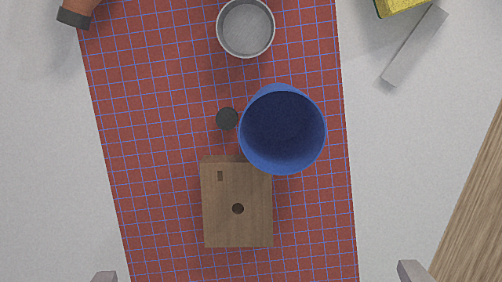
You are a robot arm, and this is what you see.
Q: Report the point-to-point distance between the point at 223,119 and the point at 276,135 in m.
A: Approximately 0.058 meters
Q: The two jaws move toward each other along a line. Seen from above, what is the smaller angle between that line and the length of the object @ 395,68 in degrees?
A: Approximately 57°
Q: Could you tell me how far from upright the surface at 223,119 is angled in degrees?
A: Approximately 90°
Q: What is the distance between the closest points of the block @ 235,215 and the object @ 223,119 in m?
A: Approximately 0.029 meters
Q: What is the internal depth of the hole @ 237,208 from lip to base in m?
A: Approximately 0.016 meters
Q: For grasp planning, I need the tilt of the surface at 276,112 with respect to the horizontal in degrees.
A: Approximately 0°
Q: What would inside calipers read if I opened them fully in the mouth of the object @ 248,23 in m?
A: Approximately 0.053 meters
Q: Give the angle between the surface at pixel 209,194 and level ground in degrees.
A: Approximately 0°
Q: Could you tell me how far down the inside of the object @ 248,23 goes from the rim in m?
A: Approximately 0.027 meters
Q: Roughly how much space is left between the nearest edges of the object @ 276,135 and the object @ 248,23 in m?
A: Approximately 0.030 meters
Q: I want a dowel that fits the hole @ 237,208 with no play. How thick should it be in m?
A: Approximately 0.013 meters
